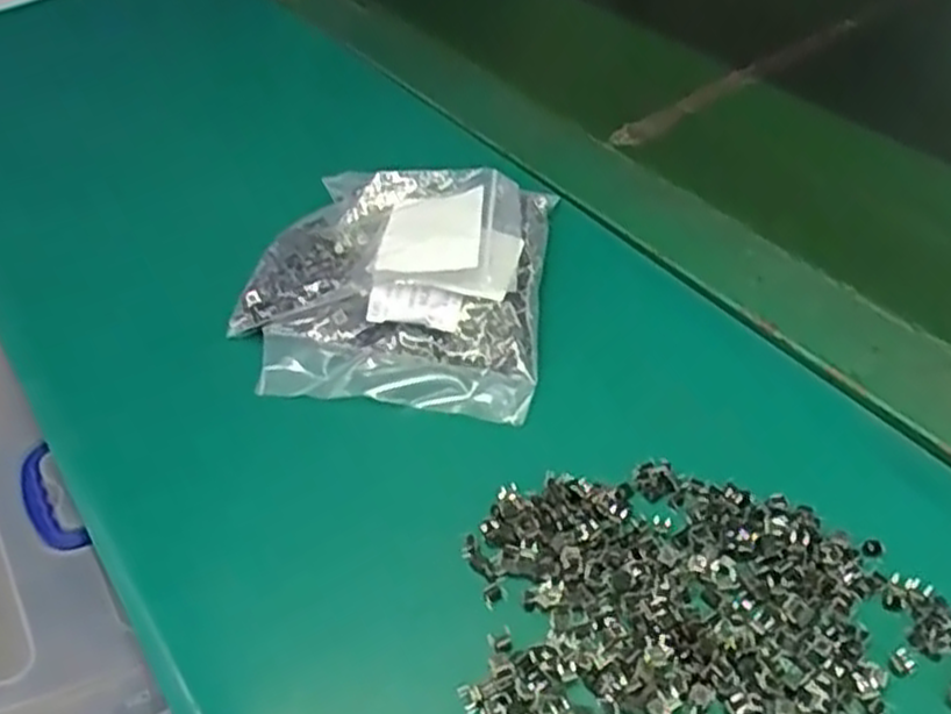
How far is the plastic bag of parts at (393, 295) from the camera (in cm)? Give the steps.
Opposite edges: (230, 318), (538, 316)
True size ≈ 15.5 cm
Size in the image = √((538 - 230)² + (318 - 316)²) = 308 px
Focal length ≈ 890 px
Depth = focal length · true size / size in the image = 890 · 15.5 / 308 = 44.8 cm
